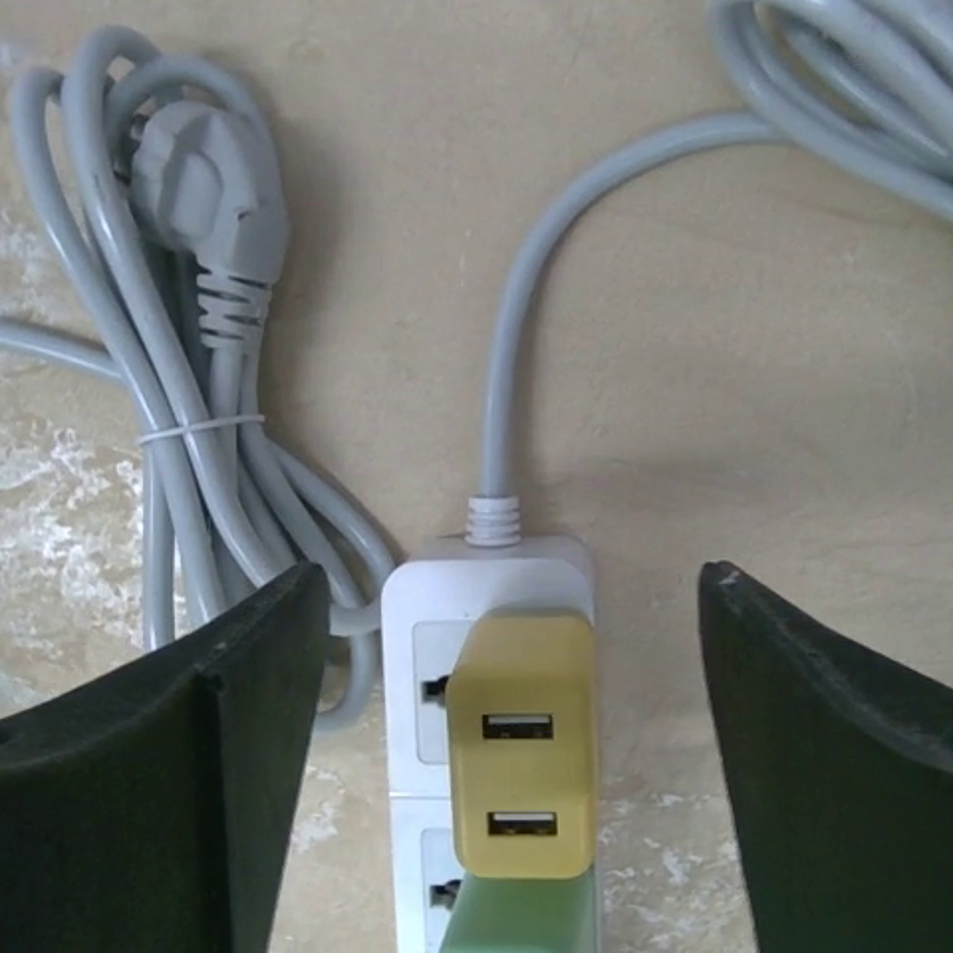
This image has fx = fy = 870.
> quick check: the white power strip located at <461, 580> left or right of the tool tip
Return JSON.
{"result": "left"}
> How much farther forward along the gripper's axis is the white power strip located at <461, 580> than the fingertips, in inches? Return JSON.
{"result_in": 1.0}
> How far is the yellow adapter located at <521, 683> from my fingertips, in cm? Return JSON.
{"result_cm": 1.9}
